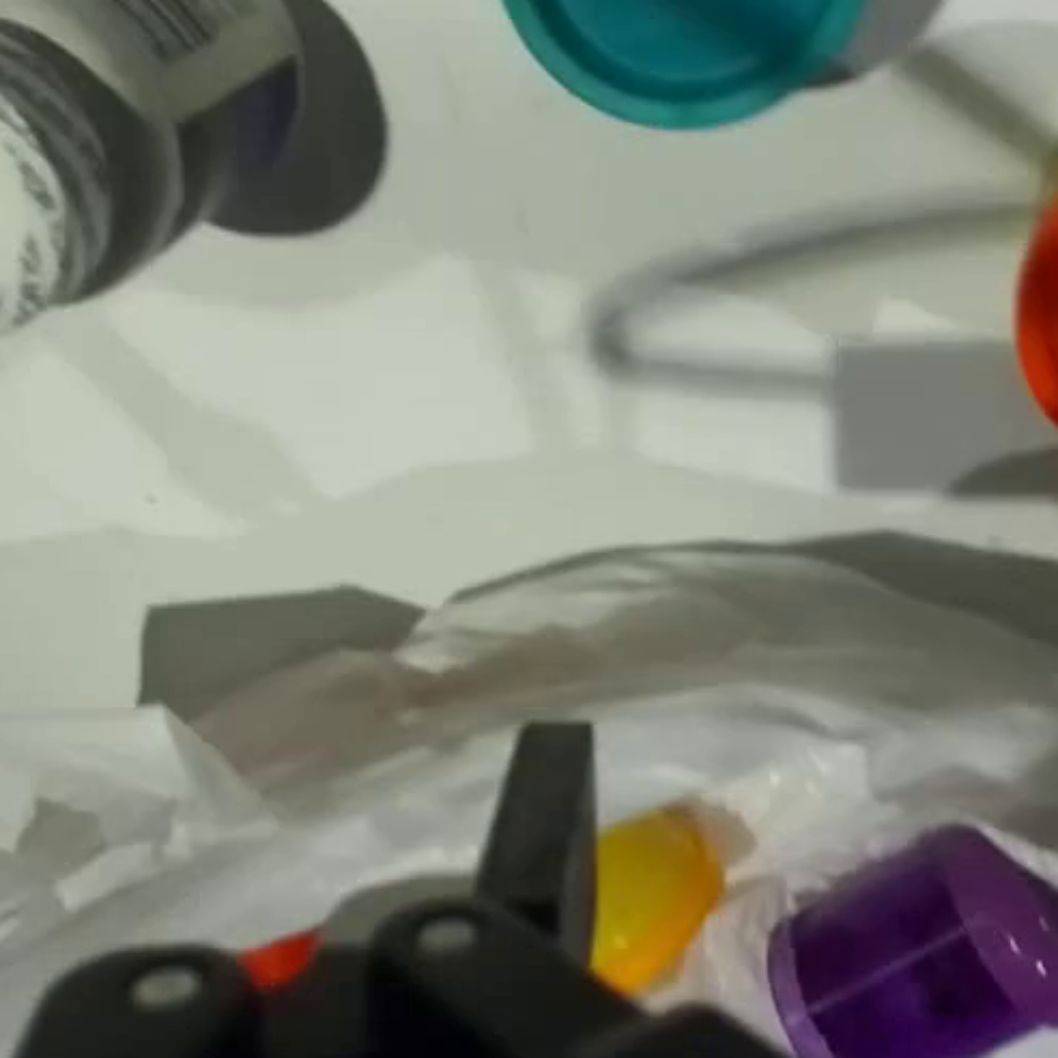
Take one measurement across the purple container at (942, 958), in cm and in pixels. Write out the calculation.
Physical size: about 4.4 cm
Edge pixels: (887, 859), (981, 1057)
Size in pixels = sqrt((981 - 887)^2 + (1057 - 859)^2) = 219 px
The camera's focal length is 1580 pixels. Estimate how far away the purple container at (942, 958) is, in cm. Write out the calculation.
Distance from the camera = focal length * physical size / size in pixels = 1580 * 4.4 / 219 = 31.7 cm
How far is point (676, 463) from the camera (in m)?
0.301
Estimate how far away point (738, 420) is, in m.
0.295
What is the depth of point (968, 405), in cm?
28.9
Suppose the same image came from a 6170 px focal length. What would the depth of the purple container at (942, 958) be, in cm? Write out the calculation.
Distance from the camera = focal length * physical size / size in pixels = 6170 * 4.4 / 219 = 124.0 cm
